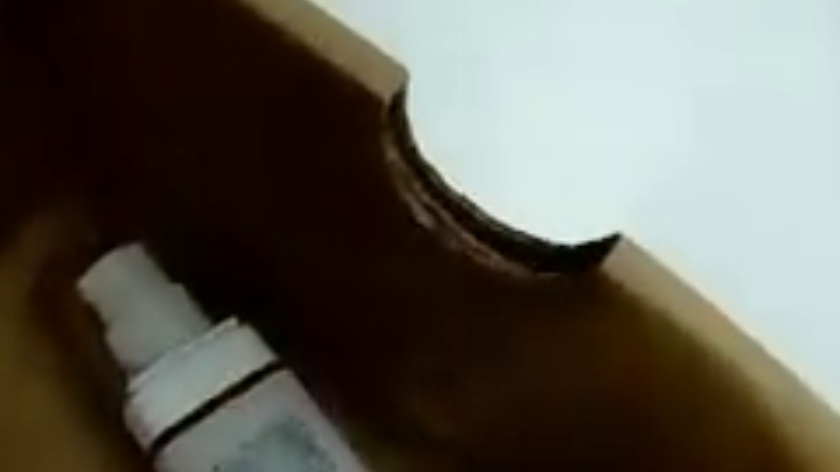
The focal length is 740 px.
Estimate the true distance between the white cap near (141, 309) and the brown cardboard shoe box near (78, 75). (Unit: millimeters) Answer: Straight-line distance, the white cap near (141, 309) to the brown cardboard shoe box near (78, 75): 40 millimeters.
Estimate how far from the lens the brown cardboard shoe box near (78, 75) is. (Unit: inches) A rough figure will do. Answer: Relative to the camera, the brown cardboard shoe box near (78, 75) sits at a depth of 4 inches.
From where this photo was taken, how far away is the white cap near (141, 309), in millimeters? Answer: In camera coordinates, the white cap near (141, 309) has a depth of 120 millimeters.
